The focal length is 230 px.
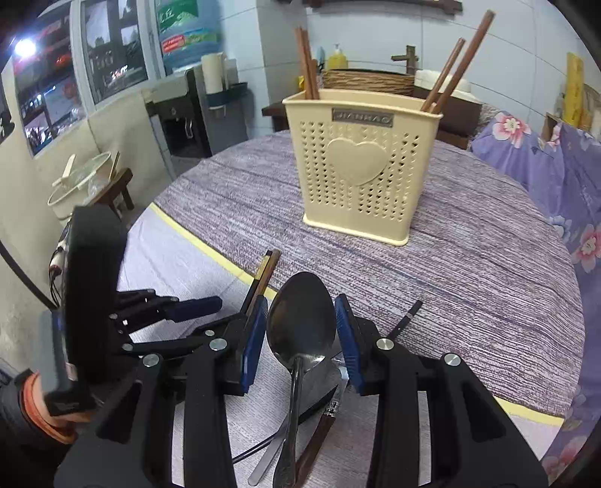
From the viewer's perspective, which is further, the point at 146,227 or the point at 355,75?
the point at 355,75

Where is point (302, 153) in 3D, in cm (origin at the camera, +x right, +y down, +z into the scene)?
(0.2, -9.0, 22.3)

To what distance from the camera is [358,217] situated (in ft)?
0.835

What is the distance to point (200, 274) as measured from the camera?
253 millimetres

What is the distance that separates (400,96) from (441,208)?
178mm

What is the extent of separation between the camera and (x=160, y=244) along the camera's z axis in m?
0.298

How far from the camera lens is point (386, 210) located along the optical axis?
0.233 meters

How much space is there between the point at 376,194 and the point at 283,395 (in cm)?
20.6

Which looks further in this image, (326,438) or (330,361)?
(330,361)

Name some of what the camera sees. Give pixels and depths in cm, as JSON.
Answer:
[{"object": "silver spoon", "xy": [301, 318], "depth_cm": 11.3}, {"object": "cream heart-perforated holder", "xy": [361, 165], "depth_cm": 20.4}]

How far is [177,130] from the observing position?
34.59 inches

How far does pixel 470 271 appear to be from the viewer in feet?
0.702

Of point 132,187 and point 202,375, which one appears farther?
point 132,187

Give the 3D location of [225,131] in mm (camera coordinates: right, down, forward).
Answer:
(-344, -504, 929)

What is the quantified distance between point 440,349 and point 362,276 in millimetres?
109

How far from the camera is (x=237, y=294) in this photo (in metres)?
0.231

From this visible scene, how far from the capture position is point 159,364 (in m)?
0.061

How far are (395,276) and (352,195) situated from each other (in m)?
0.097
